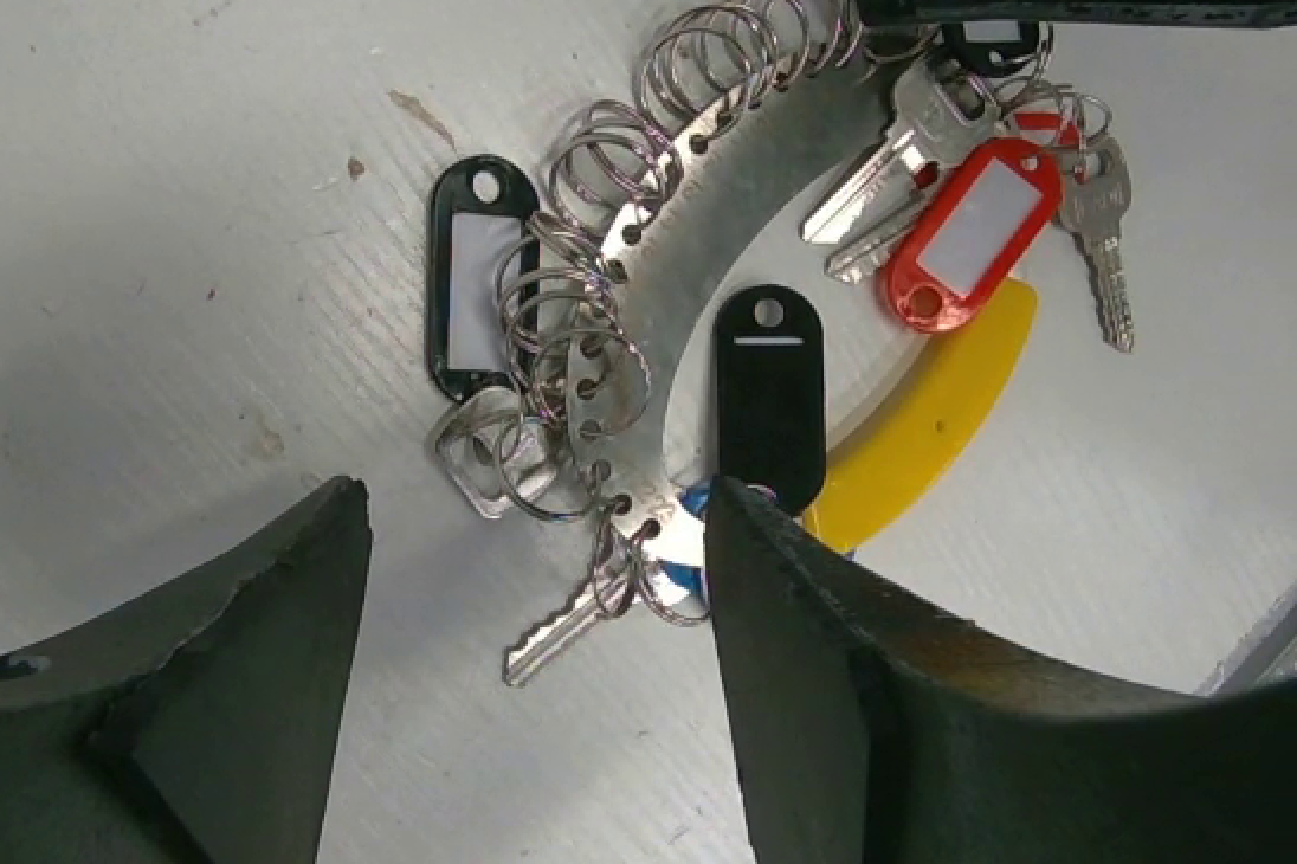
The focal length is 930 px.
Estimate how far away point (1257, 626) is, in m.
0.250
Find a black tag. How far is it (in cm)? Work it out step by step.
Location: (768, 334)
Endpoints: (719, 400), (823, 397)
Span in pixels = √((823 - 719)² + (400 - 397)²) = 104 px
Physical span ≈ 2.2 cm
Depth = focal length × physical span / span in pixels = 930 × 2.2 / 104 = 19.7 cm
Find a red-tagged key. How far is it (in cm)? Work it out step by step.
Location: (990, 211)
Endpoints: (903, 321), (1038, 147)
Span in pixels = √((1038 - 903)² + (321 - 147)²) = 220 px
Physical span ≈ 5.0 cm
Depth = focal length × physical span / span in pixels = 930 × 5.0 / 220 = 21.1 cm
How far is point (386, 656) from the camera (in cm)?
18.1
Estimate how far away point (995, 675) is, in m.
0.072
